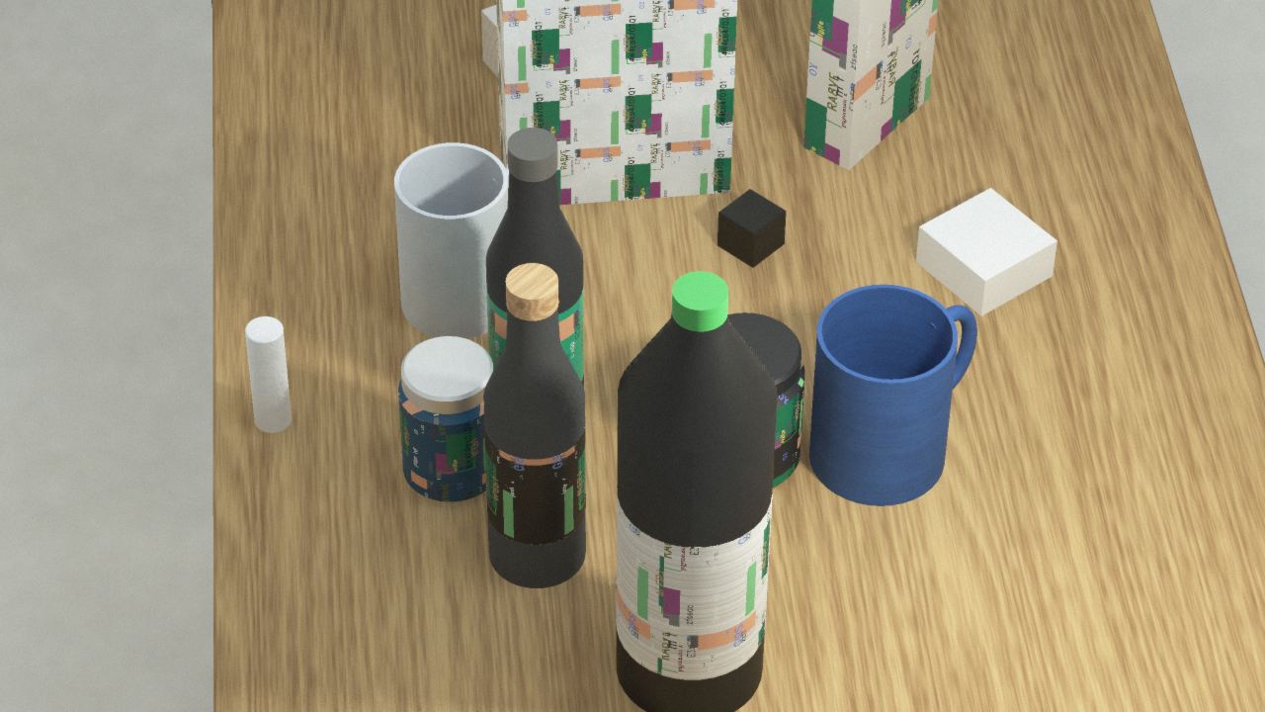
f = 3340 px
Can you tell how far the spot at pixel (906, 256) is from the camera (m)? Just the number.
2.26
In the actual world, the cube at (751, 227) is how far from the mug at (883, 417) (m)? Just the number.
0.24
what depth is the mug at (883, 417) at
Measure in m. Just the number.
2.04
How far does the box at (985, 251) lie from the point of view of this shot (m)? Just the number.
2.21
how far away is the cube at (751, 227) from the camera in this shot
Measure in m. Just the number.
2.23
